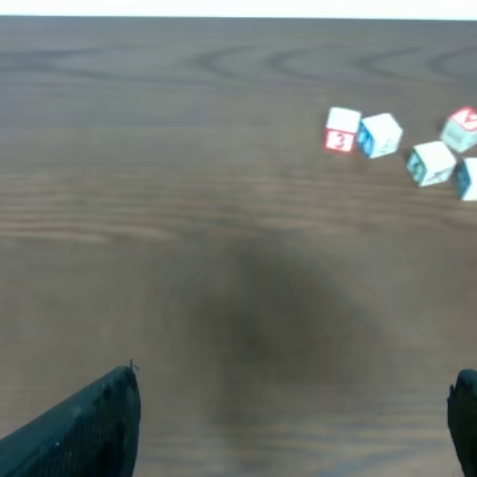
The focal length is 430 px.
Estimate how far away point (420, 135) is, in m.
0.466
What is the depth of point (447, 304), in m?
0.360
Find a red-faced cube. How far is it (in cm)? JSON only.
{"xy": [343, 118], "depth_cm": 42.9}
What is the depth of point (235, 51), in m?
0.529
